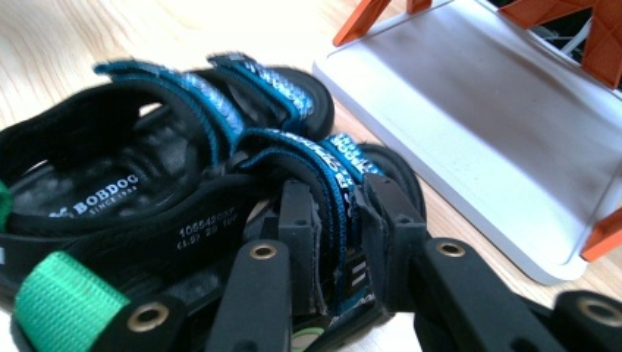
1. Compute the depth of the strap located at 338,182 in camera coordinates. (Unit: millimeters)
Looks like 100 millimeters.
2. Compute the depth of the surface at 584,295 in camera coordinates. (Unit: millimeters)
Looks like 56 millimeters.
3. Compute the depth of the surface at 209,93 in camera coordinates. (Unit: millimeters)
Looks like 126 millimeters.
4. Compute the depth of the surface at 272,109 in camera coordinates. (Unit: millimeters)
Looks like 157 millimeters.
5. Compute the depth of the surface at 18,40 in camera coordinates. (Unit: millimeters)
Looks like 221 millimeters.
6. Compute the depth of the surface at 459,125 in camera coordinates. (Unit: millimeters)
Looks like 254 millimeters.
